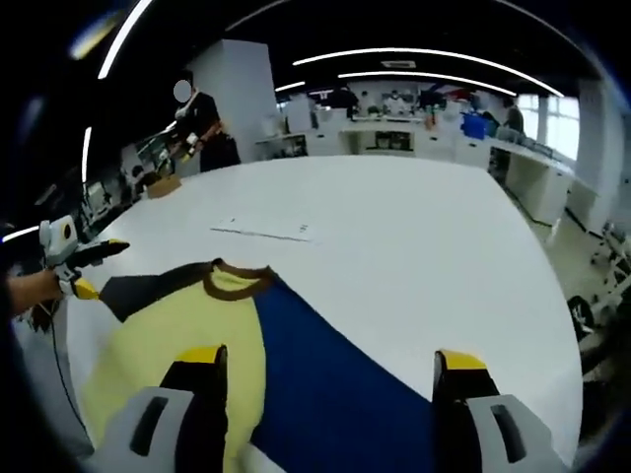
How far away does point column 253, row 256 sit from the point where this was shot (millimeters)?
336 millimeters
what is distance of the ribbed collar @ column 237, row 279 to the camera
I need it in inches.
11.3 inches
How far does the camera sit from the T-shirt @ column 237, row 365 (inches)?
6.9 inches
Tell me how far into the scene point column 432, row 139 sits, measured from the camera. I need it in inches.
62.7 inches
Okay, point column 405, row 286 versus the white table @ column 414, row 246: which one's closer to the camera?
point column 405, row 286
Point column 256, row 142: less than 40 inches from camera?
no
